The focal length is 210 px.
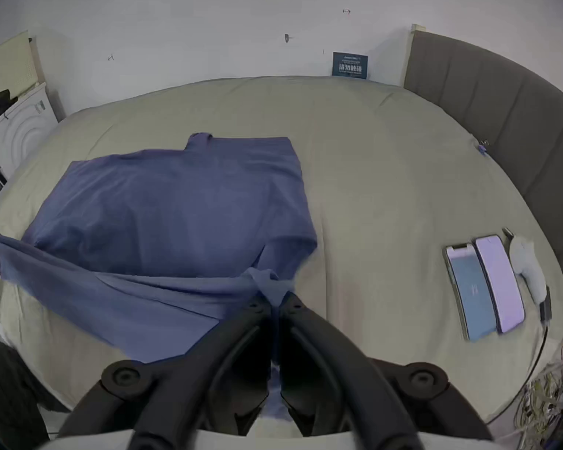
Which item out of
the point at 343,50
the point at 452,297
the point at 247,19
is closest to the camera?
the point at 452,297

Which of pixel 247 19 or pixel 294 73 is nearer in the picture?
pixel 247 19

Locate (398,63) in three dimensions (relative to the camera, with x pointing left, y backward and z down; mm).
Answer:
(-592, -714, -781)

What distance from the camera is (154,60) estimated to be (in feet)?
2.272

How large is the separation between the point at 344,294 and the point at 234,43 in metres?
1.045

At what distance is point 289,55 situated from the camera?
74.4 cm

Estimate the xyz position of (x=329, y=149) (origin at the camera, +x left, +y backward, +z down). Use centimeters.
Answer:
(-9.5, -39.0, -14.9)

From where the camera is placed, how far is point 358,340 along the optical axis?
7.86 inches

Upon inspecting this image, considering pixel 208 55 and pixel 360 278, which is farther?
pixel 208 55

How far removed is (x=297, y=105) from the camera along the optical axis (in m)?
0.531

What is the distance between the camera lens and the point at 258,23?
61.7cm

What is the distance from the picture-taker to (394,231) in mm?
275

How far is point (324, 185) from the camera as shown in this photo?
33.0 cm

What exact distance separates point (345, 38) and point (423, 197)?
87.0 centimetres

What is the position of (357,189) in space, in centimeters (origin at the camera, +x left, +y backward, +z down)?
(-12.3, -32.3, -5.5)

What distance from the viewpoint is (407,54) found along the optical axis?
63.9 cm

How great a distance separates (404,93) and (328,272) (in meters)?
0.826

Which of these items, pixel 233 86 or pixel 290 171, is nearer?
pixel 290 171

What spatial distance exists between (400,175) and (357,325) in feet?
0.904

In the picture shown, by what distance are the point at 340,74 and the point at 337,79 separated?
0.116 meters

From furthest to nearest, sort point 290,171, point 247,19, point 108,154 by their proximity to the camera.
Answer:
1. point 247,19
2. point 108,154
3. point 290,171

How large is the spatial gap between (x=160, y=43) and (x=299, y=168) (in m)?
1.022

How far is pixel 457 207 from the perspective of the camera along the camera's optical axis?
0.289 metres
